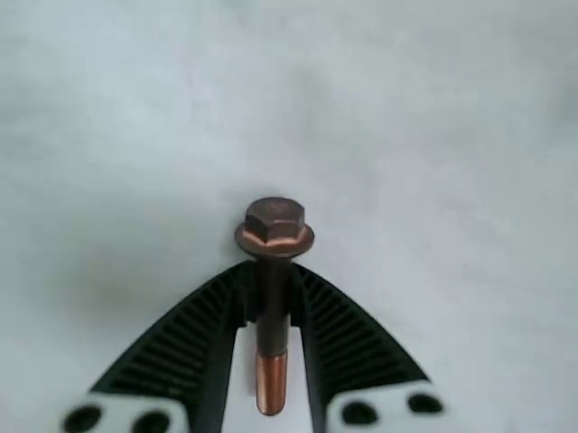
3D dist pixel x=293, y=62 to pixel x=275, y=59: 0.4 centimetres
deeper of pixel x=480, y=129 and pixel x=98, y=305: pixel x=98, y=305
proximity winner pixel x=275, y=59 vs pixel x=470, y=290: pixel x=275, y=59
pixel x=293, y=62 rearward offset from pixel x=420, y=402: 2.2 centimetres
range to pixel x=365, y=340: 9.6 centimetres
